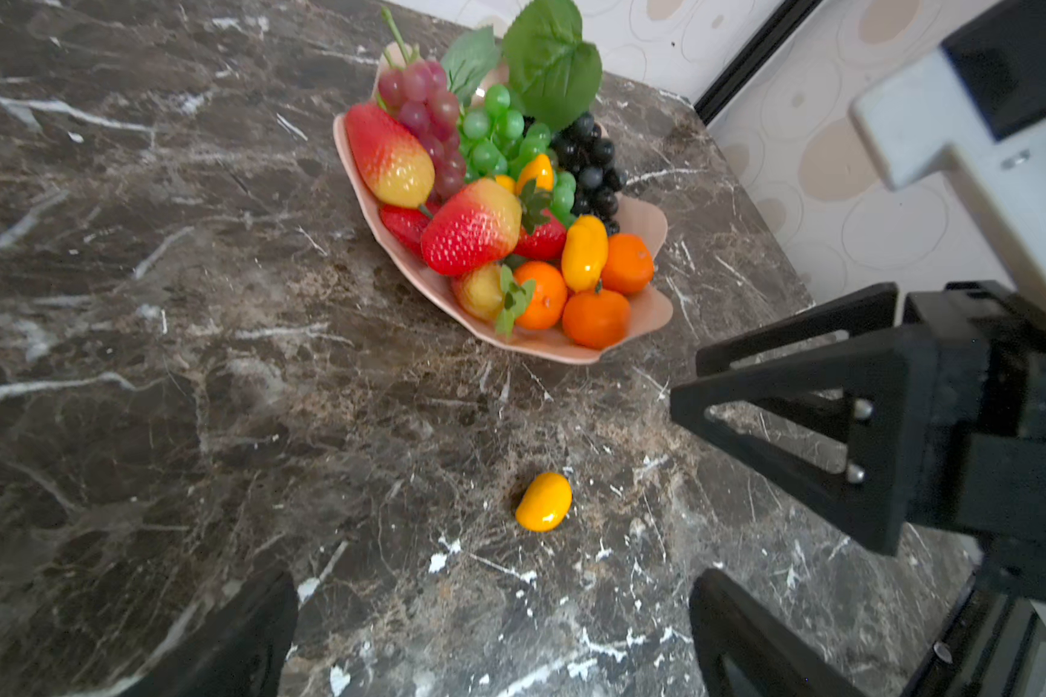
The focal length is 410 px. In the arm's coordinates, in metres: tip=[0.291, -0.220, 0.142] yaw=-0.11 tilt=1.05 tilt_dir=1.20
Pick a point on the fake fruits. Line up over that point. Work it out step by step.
Fake fruits: at (468, 225)
Spot straight below the gripper: (374, 607)
Error right in the picture ~ 0.009 m
Error up in the picture ~ 0.162 m
Picture right, in the arm's axes = (cos(yaw), sin(yaw)) = (cos(-0.11), sin(-0.11)) = (0.994, -0.110)
Picture up, in the arm's axes = (-sin(yaw), cos(yaw)) = (0.110, 0.994)
Move = error right * picture right + error up * picture up = 0.009 * (0.994, -0.110) + 0.162 * (0.110, 0.994) = (0.027, 0.160) m
Target = tip + move = (0.291, -0.220) + (0.027, 0.160) = (0.318, -0.060) m
Distance to move = sqrt(0.027**2 + 0.160**2) = 0.162 m
Lined up already (within 0.02 m)? 0.162 >= 0.02, so no
